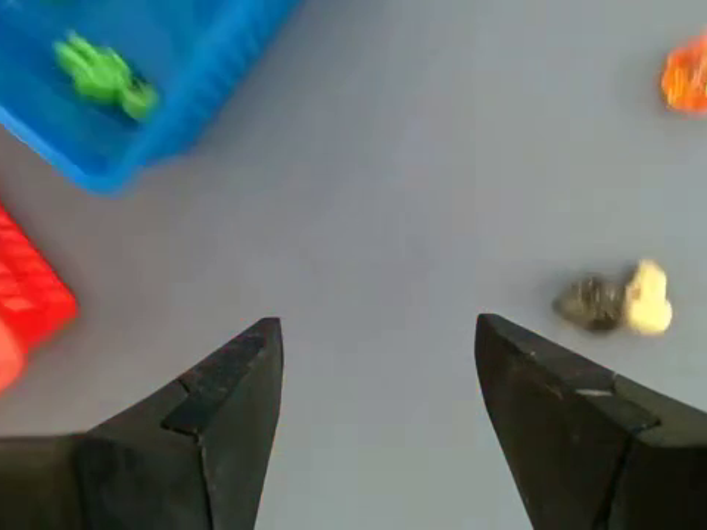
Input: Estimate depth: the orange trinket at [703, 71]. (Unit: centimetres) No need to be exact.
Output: Its depth is about 17 cm.
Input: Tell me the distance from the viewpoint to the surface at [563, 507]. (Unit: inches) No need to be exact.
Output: Somewhere near 3 in.
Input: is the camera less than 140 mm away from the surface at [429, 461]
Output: no
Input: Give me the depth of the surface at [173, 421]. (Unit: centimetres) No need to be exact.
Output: Maybe 6 cm.
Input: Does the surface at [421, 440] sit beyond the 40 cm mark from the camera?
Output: no
